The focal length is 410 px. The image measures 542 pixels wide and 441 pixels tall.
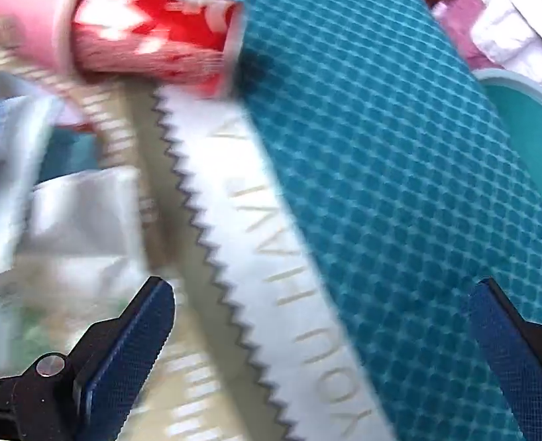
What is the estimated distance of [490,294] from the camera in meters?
0.10

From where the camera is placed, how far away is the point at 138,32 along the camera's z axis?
0.16m

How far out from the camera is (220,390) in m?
0.17

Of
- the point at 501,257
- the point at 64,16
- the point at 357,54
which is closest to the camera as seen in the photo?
the point at 64,16

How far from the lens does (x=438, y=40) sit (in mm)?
265

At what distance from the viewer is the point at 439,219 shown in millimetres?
215

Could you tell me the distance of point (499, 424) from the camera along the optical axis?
17.9 cm

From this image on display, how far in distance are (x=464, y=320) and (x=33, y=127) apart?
21.7 centimetres

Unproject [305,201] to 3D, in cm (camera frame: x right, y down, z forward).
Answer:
(1.7, -1.0, 20.5)

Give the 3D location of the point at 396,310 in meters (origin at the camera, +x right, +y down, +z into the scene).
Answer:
(0.061, 0.045, 0.193)

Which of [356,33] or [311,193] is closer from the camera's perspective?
[311,193]

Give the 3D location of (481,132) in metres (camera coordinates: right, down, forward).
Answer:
(0.142, -0.057, 0.244)

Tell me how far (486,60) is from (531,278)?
0.46 meters

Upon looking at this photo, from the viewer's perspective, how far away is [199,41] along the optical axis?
0.17 metres

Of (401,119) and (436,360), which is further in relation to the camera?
(401,119)

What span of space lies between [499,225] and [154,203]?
0.20m

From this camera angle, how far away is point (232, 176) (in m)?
0.20

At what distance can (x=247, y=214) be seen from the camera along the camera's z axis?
197 millimetres

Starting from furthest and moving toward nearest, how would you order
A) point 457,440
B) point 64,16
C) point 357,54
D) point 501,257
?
point 357,54
point 501,257
point 457,440
point 64,16

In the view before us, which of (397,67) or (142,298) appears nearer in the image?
(142,298)

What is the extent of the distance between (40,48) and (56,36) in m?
0.02

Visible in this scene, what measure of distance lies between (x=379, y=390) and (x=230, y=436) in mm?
72

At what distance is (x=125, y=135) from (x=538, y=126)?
0.43 m
